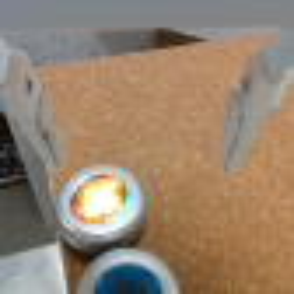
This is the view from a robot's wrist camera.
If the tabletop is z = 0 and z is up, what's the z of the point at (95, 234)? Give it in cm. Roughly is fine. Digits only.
3
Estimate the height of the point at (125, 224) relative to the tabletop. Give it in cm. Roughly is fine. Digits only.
3
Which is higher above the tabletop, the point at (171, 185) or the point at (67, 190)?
point at (67, 190)
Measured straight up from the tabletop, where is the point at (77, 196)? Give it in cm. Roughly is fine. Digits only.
4
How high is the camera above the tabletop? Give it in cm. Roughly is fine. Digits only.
28
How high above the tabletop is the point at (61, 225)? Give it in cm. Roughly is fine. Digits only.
3
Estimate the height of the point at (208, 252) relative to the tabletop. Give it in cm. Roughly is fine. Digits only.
0
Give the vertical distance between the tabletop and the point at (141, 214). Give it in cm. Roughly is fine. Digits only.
3
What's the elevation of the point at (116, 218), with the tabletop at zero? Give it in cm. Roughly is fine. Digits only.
4
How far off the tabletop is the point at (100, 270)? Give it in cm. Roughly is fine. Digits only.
4
